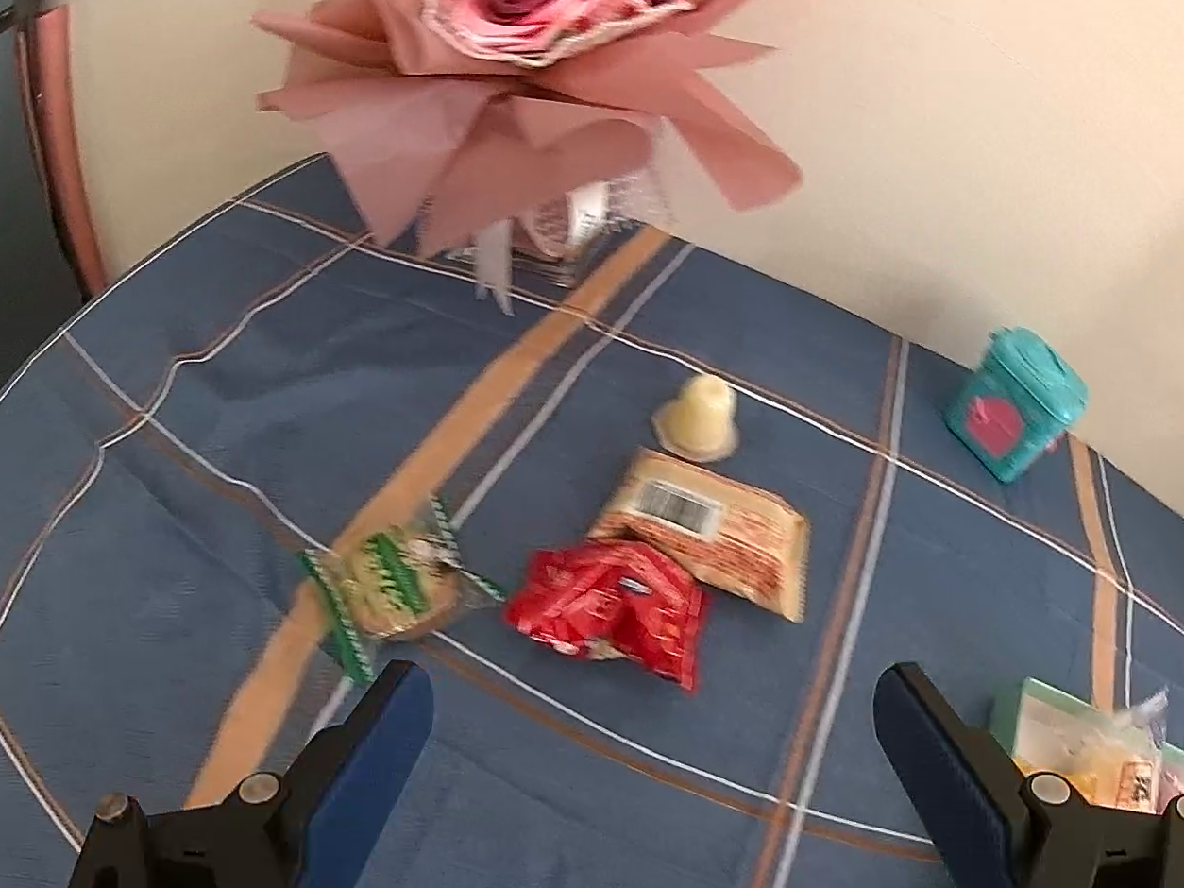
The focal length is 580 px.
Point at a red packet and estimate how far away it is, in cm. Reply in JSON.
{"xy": [609, 606], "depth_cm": 22.3}
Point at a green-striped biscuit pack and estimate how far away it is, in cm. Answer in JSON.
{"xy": [392, 588], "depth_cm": 22.4}
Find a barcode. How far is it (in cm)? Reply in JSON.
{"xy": [678, 505], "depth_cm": 26.5}
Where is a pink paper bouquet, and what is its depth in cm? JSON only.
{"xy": [519, 40], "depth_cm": 19.1}
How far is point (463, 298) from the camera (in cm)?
36.6
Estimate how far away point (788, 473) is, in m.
0.330
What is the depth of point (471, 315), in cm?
35.8
